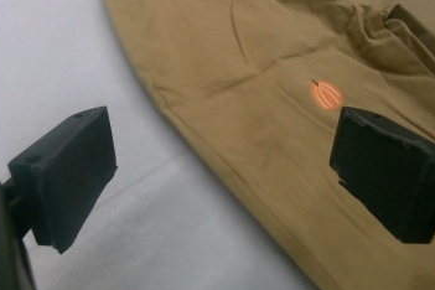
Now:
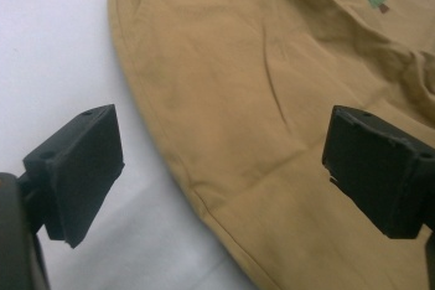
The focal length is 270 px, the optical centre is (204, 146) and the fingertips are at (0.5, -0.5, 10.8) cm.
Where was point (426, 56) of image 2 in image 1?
[365, 7]
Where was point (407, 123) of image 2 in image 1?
[351, 64]
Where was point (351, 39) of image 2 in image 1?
out of view
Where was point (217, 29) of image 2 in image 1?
out of view
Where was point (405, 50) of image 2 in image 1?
[349, 4]
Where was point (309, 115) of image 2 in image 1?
[264, 50]
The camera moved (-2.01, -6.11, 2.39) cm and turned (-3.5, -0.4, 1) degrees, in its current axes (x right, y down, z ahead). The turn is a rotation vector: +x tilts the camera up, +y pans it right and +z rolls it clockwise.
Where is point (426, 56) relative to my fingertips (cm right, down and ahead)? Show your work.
In image 1: (365, 7)
Lens distortion: small
Corrected for the turn = (365, 7) rotated by (3.5, 0.4, -1) degrees = (371, -18)
Shift in y = -18 - 56 = -74 px
Pixels from centre = -18 - 146 = -164 px
Depth = (focal length * move down - pixels from centre * move ahead) / shift = (270 * (-6.11) - (-164) * 2.39) / (-74) = (-1649.7 - (-391.96)) / (-74) = -1257.74 / (-74) = 17.0 cm
Right of the camera: about 14.2 cm
Down from the camera: about -5.7 cm
From the fingertips = (right, down, depth) - fingertips = (14.2, -5.7, 17.0) - (0.5, -0.5, 10.8) = (13.7, -5.2, 6.2) cm
Between the fingers? no
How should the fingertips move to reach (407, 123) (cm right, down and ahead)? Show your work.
In image 1: (351, 64)
Lens distortion: small
Corrected for the turn = (351, 64) rotated by (3.5, 0.4, -1) degrees = (355, 43)
Shift in y = 43 - 123 = -80 px
Pixels from centre = 43 - 146 = -103 px
Depth = (focal length * move down - pixels from centre * move ahead) / shift = (270 * (-6.11) - (-103) * 2.39) / (-80) = (-1649.7 - (-246.17)) / (-80) = -1403.53 / (-80) = 17.5 cm
Right of the camera = (x - centre x) * depth / focal length = (407 - 204) * 17.5 / 270 = 13.2 cm
Down from the camera = (y - centre y) * depth / focal length = (123 - 146) * 17.5 / 270 = -1.5 cm
From the fingertips = (right, down, depth) - fingertips = (13.2, -1.5, 17.5) - (0.5, -0.5, 10.8) = (12.7, -1.0, 6.7) cm
Between the fingers? no
